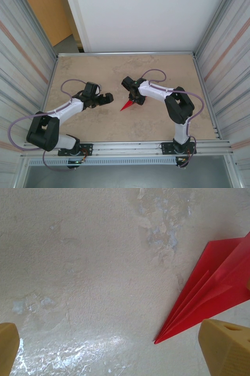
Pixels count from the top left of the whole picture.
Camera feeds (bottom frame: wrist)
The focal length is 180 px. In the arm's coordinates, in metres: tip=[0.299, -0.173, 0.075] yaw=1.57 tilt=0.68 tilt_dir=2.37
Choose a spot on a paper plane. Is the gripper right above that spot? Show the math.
Paper plane: at (215, 286)
Where the gripper would land: (69, 305)
Error right in the image ≈ 0.174 m
Error up in the image ≈ 0.007 m
Image right, in the arm's axes = (cos(yaw), sin(yaw)) = (cos(1.57), sin(1.57)) = (0.001, 1.000)
Image up, in the arm's axes = (-sin(yaw), cos(yaw)) = (-1.000, 0.001)
Move = error right · image right + error up · image up = 0.174 · (0.001, 1.000) + 0.007 · (-1.000, 0.001) = (-0.007, 0.174) m
Target = tip + move = (0.299, -0.173) + (-0.007, 0.174) = (0.292, 0.001) m
Distance to move = √((-0.007)² + 0.174²) = 0.174 m
Lined up (within 0.02 m)? 0.174 ≥ 0.02, so no
